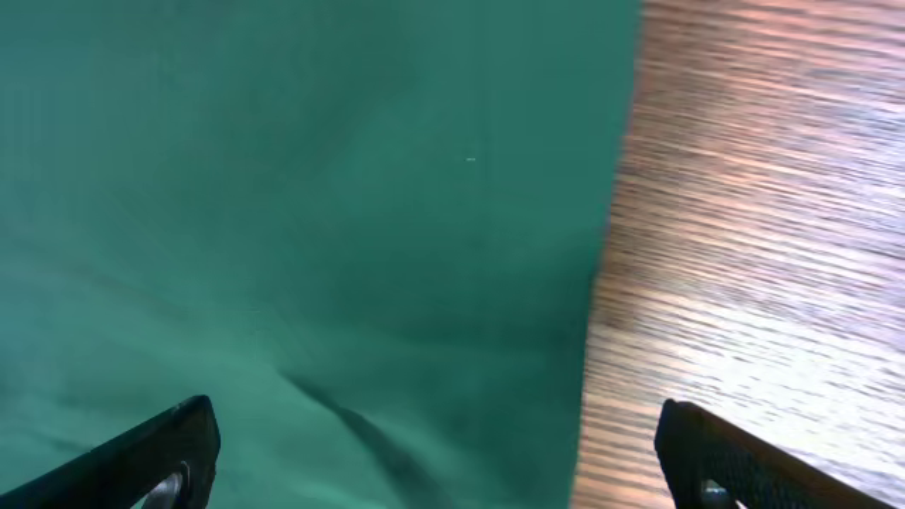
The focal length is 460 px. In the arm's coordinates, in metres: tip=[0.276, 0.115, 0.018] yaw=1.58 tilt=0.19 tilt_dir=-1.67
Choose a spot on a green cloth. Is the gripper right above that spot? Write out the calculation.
Green cloth: at (306, 177)
Spot straight below the gripper: (471, 336)
Offset right in the picture: about -0.043 m
Offset up in the picture: about 0.041 m
Picture right, in the arm's axes = (cos(yaw), sin(yaw)) = (cos(1.58), sin(1.58)) = (-0.009, 1.000)
Picture up, in the arm's axes = (-sin(yaw), cos(yaw)) = (-1.000, -0.009)
Move = offset right * picture right + offset up * picture up = -0.043 * (-0.009, 1.000) + 0.041 * (-1.000, -0.009) = (-0.041, -0.043) m
Goal = tip + move = (0.276, 0.115) + (-0.041, -0.043) = (0.235, 0.072) m
Distance to move = sqrt((-0.041)^2 + (-0.043)^2) = 0.059 m
Lined up (within 0.02 m)? 0.059 >= 0.02, so no
